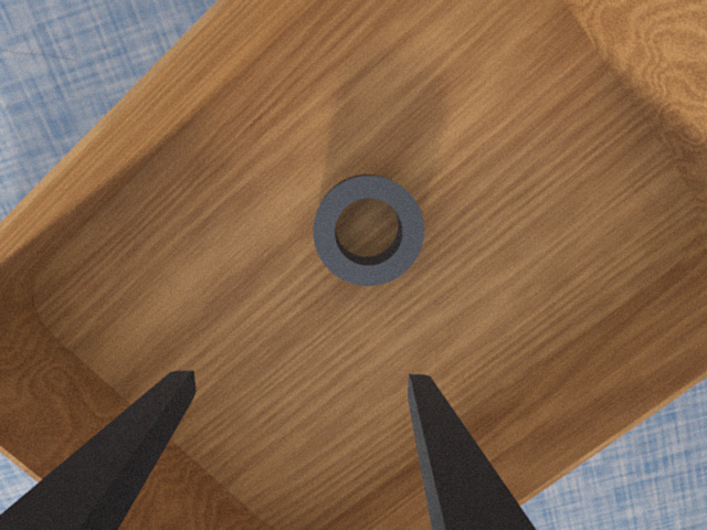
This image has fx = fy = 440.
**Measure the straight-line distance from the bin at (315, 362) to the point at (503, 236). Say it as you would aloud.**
Twelve centimetres

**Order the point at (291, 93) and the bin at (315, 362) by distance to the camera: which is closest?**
The point at (291, 93)

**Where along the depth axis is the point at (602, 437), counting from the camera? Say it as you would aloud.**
Eighteen centimetres

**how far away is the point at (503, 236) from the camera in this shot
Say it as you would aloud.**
Twenty-three centimetres

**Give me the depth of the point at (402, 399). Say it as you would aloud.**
Twenty-five centimetres

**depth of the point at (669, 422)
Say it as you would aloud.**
Twenty-six centimetres

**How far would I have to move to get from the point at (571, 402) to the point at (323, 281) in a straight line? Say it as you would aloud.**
Thirteen centimetres

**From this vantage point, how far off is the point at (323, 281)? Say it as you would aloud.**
Twenty-three centimetres

